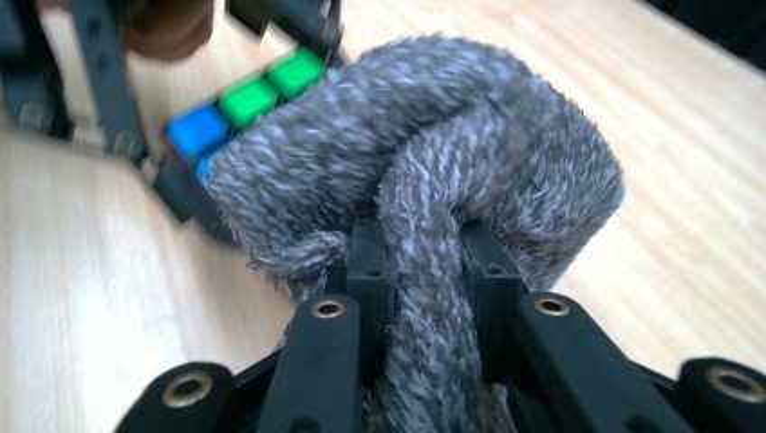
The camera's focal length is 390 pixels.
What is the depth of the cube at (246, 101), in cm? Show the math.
Actual size ~ 1.7 cm
Edges: (227, 115), (270, 85)
Size in pixels = sqrt((270 - 227)**2 + (115 - 85)**2) = 52 px
Distance = focal length * actual size / size in pixels = 390 * 1.7 / 52 = 12.8 cm
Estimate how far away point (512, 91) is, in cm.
9.3
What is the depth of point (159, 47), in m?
0.165
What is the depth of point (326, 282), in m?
0.088
